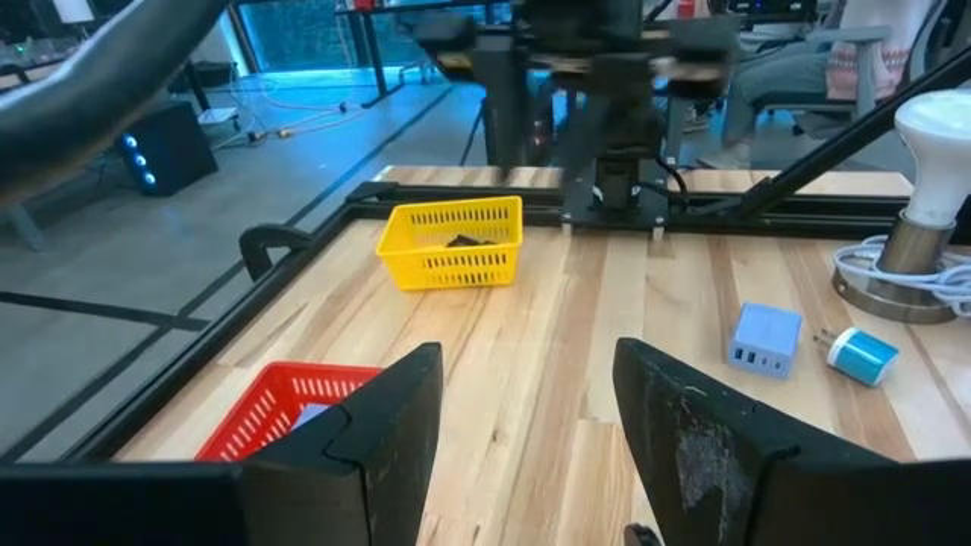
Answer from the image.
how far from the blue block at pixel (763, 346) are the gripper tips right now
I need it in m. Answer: 0.341m
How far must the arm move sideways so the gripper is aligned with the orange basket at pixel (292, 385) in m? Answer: left 0.165m
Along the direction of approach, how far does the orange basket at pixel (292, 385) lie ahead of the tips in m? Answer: 0.235m
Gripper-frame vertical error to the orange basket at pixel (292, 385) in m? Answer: down 0.156m
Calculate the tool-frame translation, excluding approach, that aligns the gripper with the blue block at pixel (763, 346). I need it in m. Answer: right 0.204m and down 0.125m
